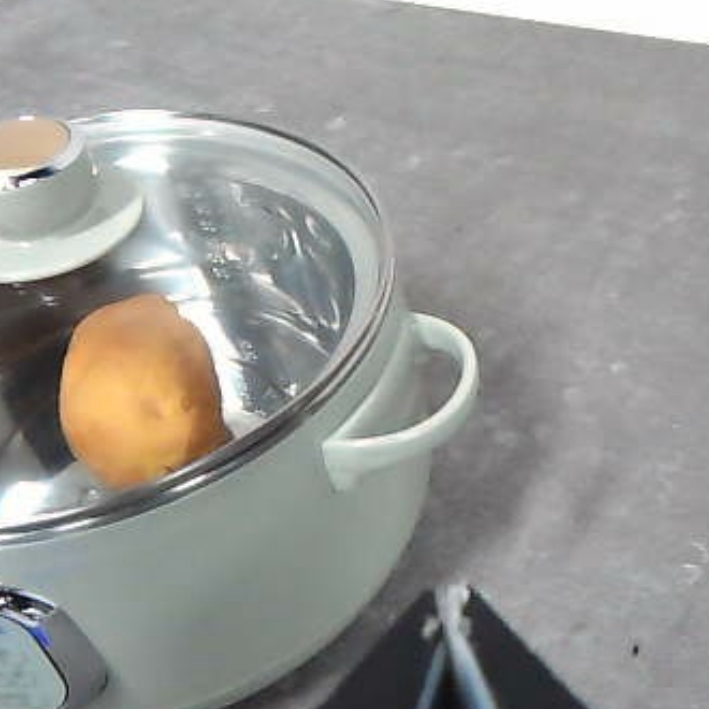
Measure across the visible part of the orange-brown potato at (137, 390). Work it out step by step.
Actual span: about 6.1 cm
Endpoints: (60, 416), (213, 365)
Span in the image = sqrt((213 - 60)^2 + (416 - 365)^2) = 161 px
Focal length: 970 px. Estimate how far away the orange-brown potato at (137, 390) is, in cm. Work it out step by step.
Depth = focal length * actual span / span in the image = 970 * 6.1 / 161 = 36.8 cm
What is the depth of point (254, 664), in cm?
35.0
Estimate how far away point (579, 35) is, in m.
0.775
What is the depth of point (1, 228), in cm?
31.6
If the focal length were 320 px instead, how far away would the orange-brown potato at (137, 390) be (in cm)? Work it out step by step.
Depth = focal length * actual span / span in the image = 320 * 6.1 / 161 = 12.1 cm
